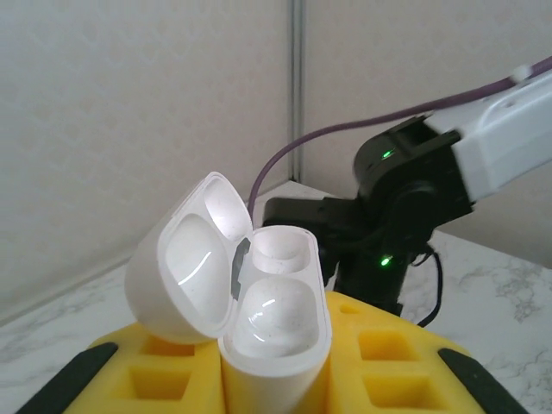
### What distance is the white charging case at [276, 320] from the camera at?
approximately 71 mm

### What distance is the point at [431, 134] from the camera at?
approximately 236 mm

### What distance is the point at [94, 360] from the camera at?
approximately 57 mm

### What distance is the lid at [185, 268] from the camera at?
approximately 65 mm

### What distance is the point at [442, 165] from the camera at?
approximately 216 mm

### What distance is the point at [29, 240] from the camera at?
approximately 547 mm

